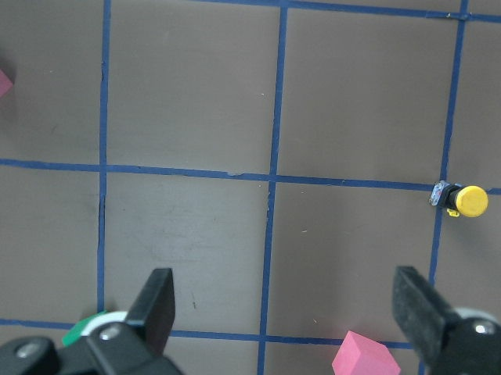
Looking through the camera, the pink cube at (361, 355) is about 47.6 centimeters away.
The gripper is lined up with the pink cube at (361, 355) once it moves 11.8 centimeters right and 24.4 centimeters down.
